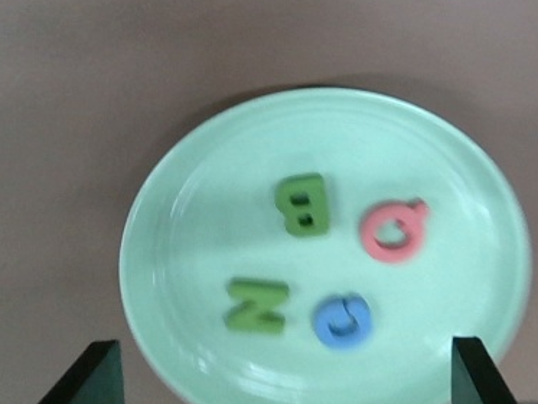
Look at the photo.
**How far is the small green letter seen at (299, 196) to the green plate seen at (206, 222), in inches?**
Around 2 in.

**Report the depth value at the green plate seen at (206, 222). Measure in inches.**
Around 11 in.

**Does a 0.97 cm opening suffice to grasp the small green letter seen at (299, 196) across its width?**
No.

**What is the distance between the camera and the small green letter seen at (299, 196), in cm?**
Around 28 cm.

